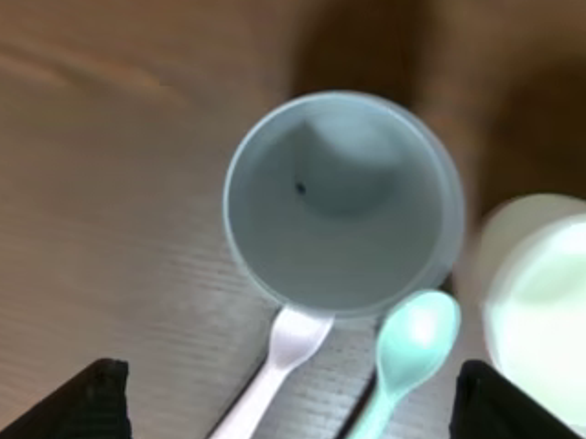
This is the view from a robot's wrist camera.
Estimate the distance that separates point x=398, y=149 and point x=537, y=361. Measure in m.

0.107

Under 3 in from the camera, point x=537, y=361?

no

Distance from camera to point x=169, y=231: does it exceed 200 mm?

yes

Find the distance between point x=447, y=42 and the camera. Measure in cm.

26.3

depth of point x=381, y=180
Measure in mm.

278

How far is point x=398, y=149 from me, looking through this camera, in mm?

271

